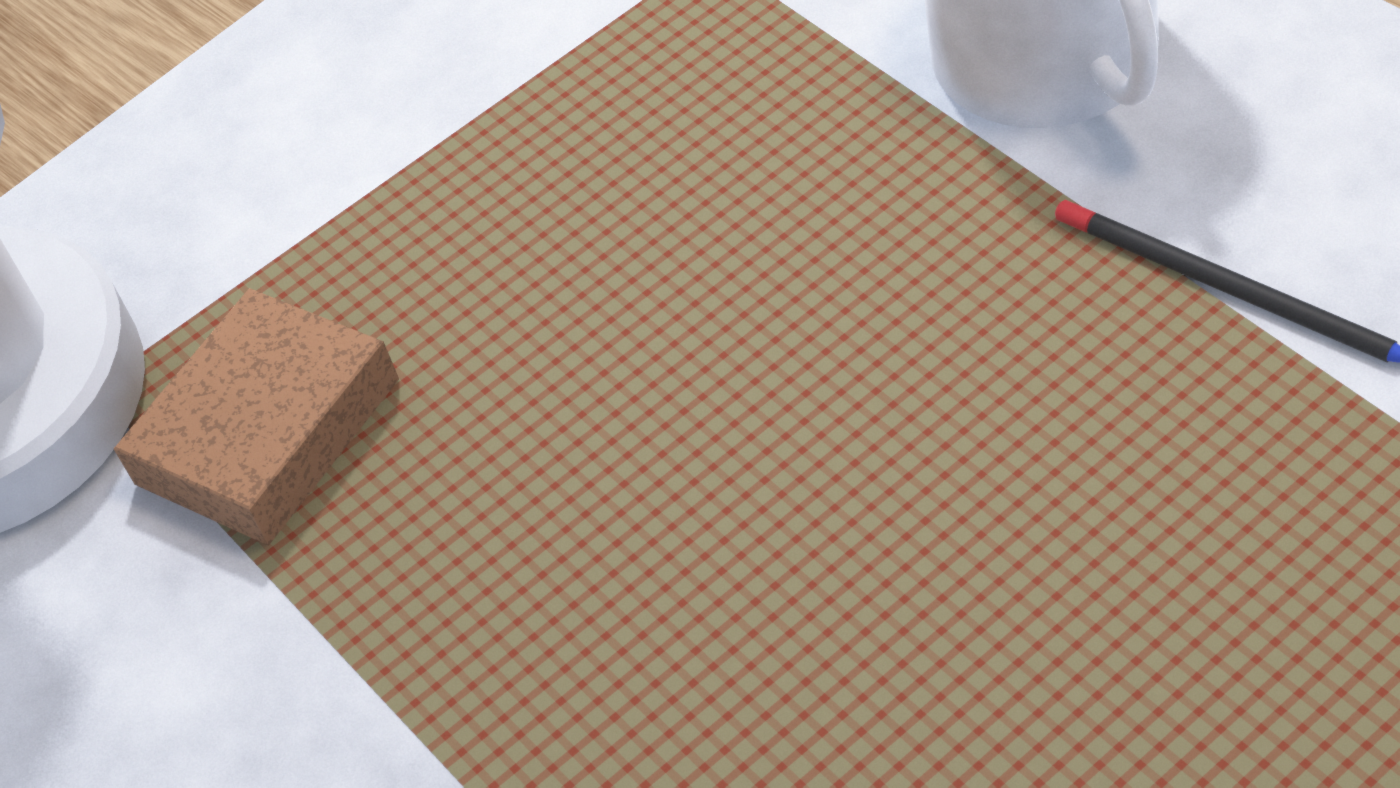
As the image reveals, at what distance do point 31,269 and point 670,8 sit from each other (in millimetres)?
285

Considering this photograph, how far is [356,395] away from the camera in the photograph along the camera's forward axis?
88.6cm

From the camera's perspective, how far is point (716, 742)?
79.0 centimetres

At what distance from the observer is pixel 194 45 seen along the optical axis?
207.5cm

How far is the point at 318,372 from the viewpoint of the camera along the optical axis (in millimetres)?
884

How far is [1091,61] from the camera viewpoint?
0.911 m

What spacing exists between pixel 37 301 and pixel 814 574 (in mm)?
321

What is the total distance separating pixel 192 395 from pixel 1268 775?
0.409 m

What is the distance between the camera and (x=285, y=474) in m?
0.863

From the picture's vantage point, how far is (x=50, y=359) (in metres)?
0.895

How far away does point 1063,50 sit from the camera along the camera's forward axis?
0.903m

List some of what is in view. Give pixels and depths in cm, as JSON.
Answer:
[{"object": "pen", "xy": [1230, 282], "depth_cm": 86.5}]

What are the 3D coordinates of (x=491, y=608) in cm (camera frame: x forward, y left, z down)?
(83.7, 7.3, 7.5)

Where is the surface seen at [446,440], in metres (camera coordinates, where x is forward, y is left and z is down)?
(0.887, 0.094, 0.017)

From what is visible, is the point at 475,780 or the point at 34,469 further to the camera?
the point at 34,469

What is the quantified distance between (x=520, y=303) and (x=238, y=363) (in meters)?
0.110

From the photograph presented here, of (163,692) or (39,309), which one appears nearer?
(163,692)

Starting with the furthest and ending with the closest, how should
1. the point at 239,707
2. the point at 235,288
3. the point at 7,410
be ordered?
the point at 235,288 > the point at 7,410 > the point at 239,707
